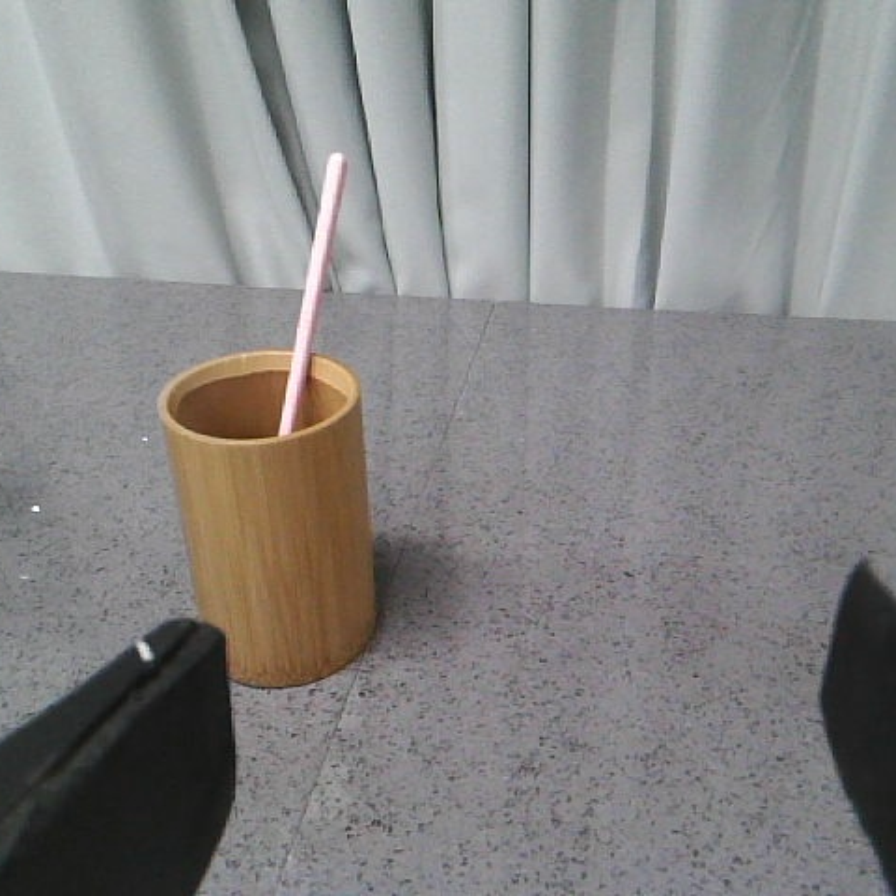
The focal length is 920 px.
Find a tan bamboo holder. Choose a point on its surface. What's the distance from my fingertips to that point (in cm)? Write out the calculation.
Where the fingertips would meet: at (527, 678), depth: about 11.7 cm
Tan bamboo holder: at (275, 504), depth: about 36.7 cm
Forward = object depth - fingertip depth = 36.7 - 11.7 = 25.0 cm
Right of the fingertips: about -9.4 cm
Down from the fingertips: about -0.1 cm
Distance = sqrt(forward^2 + right^2 + down^2) = sqrt(25.0^2 + (-9.4)^2 + (-0.1)^2) = 26.7 cm
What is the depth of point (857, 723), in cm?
10.6
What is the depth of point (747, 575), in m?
0.485
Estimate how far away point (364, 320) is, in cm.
76.8
